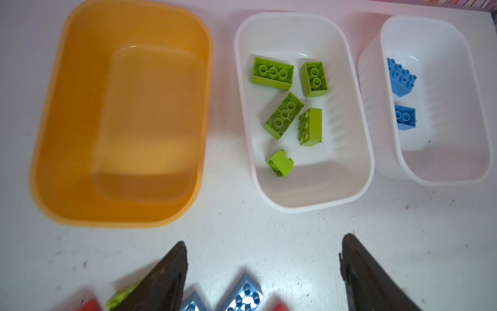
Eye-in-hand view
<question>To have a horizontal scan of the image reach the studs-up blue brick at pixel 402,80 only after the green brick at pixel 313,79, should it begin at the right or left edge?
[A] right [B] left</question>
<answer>B</answer>
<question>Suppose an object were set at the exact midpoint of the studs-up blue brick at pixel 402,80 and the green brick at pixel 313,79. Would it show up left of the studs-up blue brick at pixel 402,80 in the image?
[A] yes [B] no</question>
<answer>A</answer>
